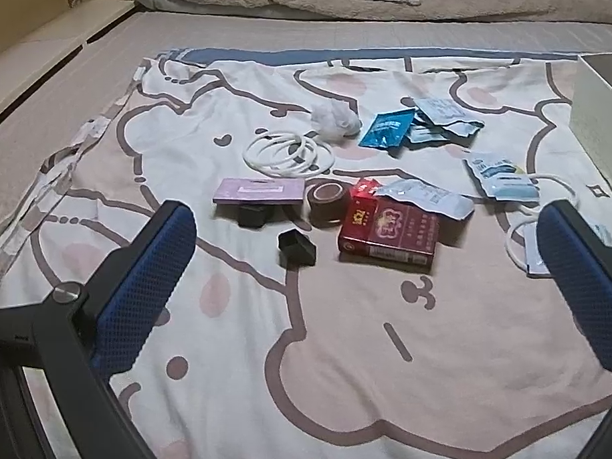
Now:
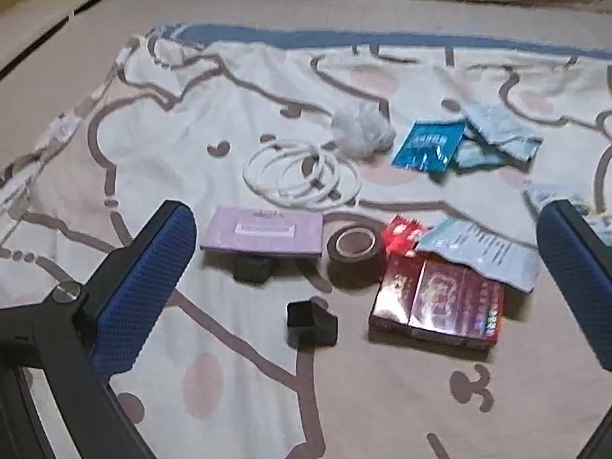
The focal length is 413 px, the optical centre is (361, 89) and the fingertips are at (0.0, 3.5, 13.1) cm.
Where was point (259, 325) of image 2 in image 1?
[257, 253]
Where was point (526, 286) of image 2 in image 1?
[456, 216]
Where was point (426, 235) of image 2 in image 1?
[382, 188]
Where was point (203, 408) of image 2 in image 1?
[215, 310]
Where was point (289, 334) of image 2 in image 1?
[280, 257]
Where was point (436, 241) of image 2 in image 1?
[388, 190]
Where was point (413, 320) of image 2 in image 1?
[369, 242]
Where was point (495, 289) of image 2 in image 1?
[432, 218]
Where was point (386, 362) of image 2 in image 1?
[351, 275]
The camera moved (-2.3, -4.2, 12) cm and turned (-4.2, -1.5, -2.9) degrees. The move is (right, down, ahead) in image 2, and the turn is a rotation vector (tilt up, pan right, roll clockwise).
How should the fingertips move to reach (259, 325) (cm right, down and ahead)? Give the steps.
In image 1: (257, 253)
Lens distortion: too large to triangulate
Estimated depth ≈ 24.4 cm
Right of the camera ≈ -7.0 cm
Down from the camera ≈ 16.2 cm
Offset = (right, down, depth) - fingertips = (-7.0, 16.2, 24.4) - (0.0, 3.5, 13.1) = (-7.0, 12.7, 11.3) cm
Would closing now pinch that exact spot? no
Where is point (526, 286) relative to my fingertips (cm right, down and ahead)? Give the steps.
In image 1: (456, 216)
Lens distortion: too large to triangulate
Estimated depth ≈ 25.1 cm
Right of the camera ≈ 11.6 cm
Down from the camera ≈ 14.0 cm
Offset = (right, down, depth) - fingertips = (11.6, 14.0, 25.1) - (0.0, 3.5, 13.1) = (11.6, 10.5, 12.0) cm
Would closing now pinch that exact spot? no
